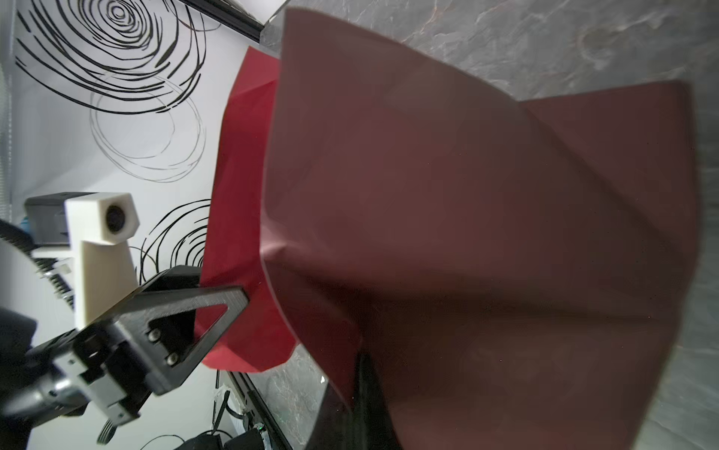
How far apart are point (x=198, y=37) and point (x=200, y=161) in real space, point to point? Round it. The distance is about 0.25 m.
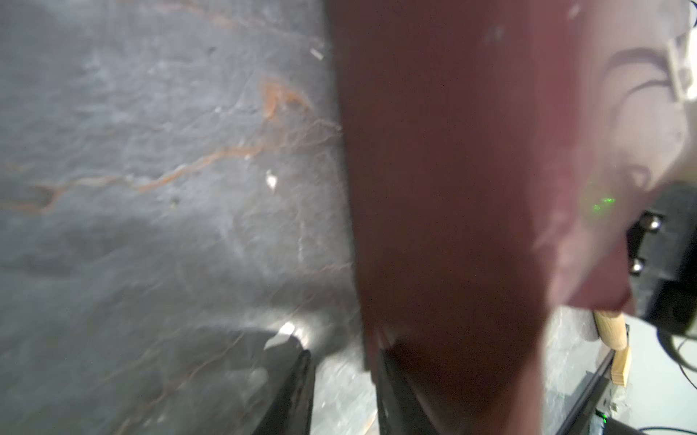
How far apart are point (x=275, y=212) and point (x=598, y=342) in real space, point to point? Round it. The distance is about 0.53 m.
